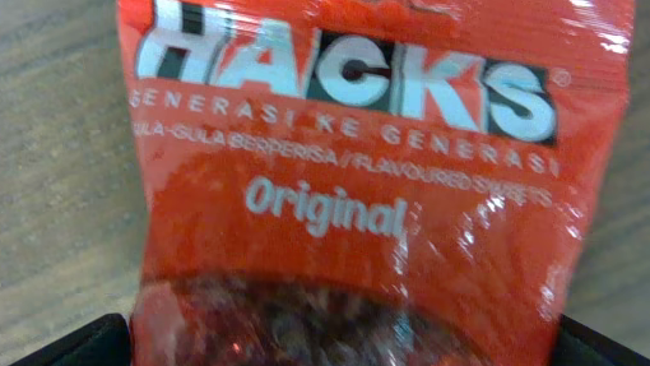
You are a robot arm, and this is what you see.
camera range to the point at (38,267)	0.123 meters
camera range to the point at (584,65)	0.087 meters
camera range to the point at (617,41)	0.089 meters
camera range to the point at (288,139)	0.079 meters
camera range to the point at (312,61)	0.083 meters
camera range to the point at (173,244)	0.079 meters
